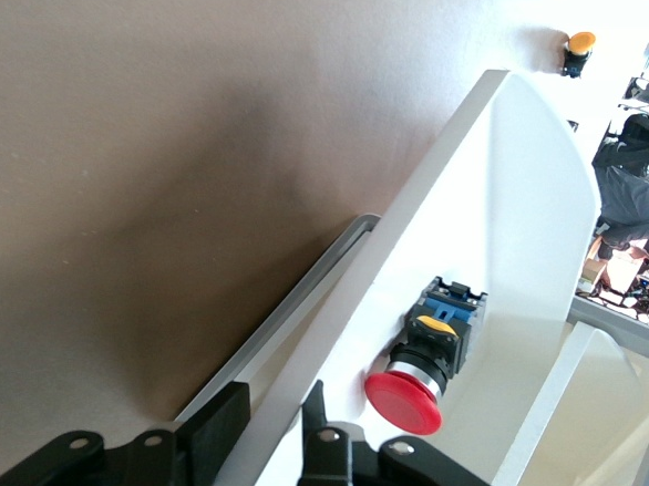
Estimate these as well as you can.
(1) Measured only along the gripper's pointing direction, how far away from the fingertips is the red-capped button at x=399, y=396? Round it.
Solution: Close to 0.03 metres.
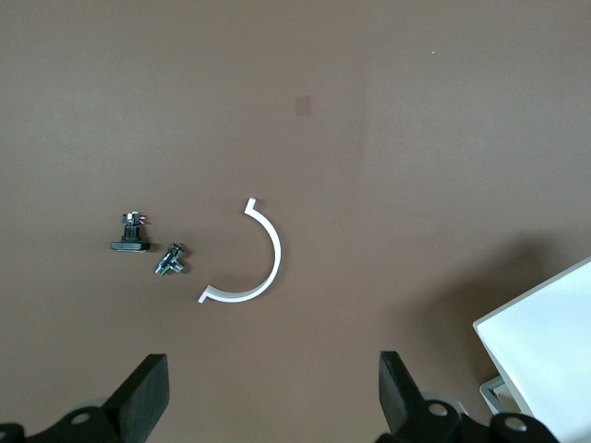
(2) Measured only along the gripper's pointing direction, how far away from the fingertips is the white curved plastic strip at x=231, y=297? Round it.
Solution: Close to 0.42 metres.
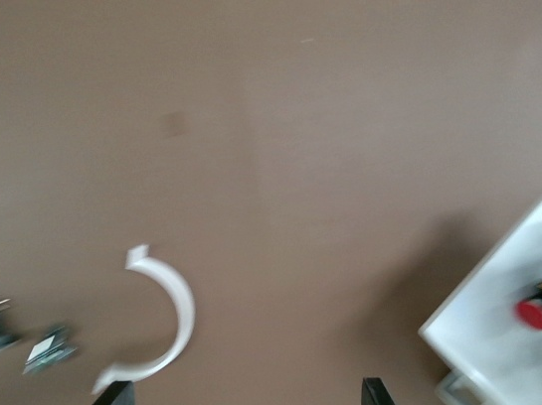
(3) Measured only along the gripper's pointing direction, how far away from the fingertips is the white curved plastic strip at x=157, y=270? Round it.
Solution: Close to 0.35 metres.
